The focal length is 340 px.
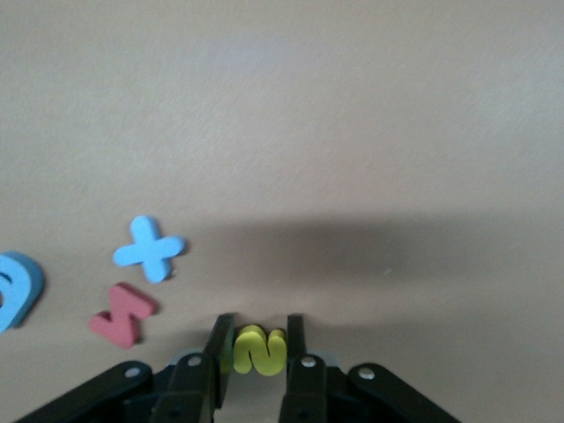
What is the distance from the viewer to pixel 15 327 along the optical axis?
16.2 cm

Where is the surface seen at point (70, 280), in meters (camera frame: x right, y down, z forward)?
(-0.101, 0.032, 0.160)

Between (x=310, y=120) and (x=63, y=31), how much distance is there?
119 mm

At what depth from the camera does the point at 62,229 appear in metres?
0.159

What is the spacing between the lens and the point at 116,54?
154 millimetres

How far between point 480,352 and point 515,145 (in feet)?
0.327

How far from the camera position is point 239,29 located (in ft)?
0.503

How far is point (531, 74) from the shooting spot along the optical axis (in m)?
0.155

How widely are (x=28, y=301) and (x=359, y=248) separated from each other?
0.507 ft

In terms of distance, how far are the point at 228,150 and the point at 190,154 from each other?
1.8 centimetres

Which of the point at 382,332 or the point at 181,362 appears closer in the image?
the point at 181,362

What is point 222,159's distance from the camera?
157 mm

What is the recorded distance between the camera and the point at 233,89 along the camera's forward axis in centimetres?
15.5

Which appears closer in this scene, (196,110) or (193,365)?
(193,365)

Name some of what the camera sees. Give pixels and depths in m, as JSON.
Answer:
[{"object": "yellow letter", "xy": [258, 351], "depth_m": 0.150}, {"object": "red letter", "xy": [122, 314], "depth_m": 0.154}, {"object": "blue cross", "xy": [150, 248], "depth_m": 0.152}]

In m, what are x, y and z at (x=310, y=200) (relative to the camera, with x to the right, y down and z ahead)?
(0.012, -0.006, 0.158)

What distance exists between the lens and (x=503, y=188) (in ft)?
0.520
